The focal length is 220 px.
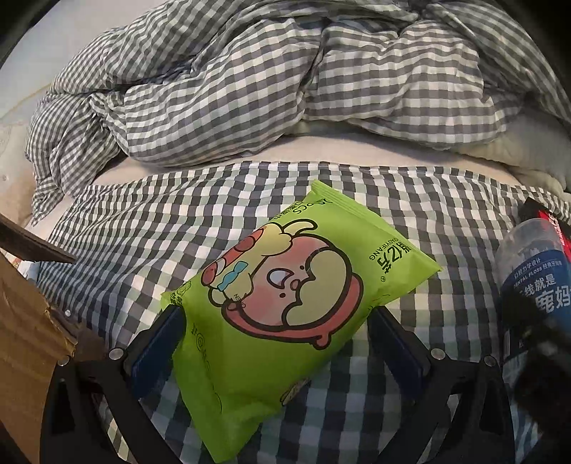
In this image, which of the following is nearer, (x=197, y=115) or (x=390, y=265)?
(x=390, y=265)

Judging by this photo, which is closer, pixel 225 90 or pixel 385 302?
pixel 385 302

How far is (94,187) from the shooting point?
269 mm

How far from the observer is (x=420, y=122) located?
156 millimetres

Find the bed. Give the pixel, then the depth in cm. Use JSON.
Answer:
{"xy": [149, 235], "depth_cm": 17.3}

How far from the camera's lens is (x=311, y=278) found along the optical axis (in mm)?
96

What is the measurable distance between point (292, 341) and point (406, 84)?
0.229 m

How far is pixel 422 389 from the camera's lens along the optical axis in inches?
1.90

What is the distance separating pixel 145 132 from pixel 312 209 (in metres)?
0.239

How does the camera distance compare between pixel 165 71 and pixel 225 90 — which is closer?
pixel 225 90

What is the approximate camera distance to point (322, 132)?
25.4 cm

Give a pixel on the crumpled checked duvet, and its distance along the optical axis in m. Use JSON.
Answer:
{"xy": [285, 82], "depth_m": 0.174}

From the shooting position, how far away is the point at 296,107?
20.8cm

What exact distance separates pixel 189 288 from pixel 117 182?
33.0 centimetres

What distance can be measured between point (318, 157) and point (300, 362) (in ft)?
0.648

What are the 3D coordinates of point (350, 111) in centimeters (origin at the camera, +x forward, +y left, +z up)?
(19.3, -7.7, 14.1)

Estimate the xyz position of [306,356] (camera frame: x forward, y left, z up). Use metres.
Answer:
(0.080, -0.011, -0.045)

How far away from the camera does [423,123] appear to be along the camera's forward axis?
0.505ft

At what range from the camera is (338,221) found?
0.114 meters
